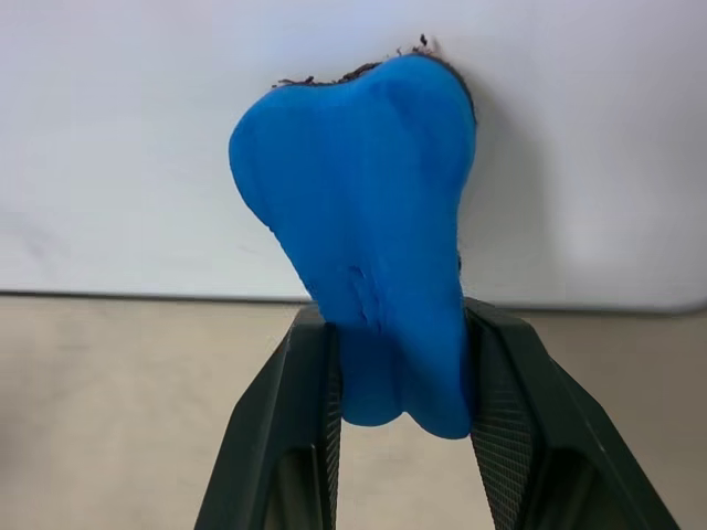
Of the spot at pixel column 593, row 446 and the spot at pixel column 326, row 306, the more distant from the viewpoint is the spot at pixel column 326, row 306.
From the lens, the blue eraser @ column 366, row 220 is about 7.3 centimetres away.
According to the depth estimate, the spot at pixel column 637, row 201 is 8.9 centimetres from the camera.
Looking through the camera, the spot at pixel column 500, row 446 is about 7.0 centimetres away.
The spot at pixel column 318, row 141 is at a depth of 7.1 centimetres.
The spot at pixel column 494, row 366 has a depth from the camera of 7.2 centimetres.
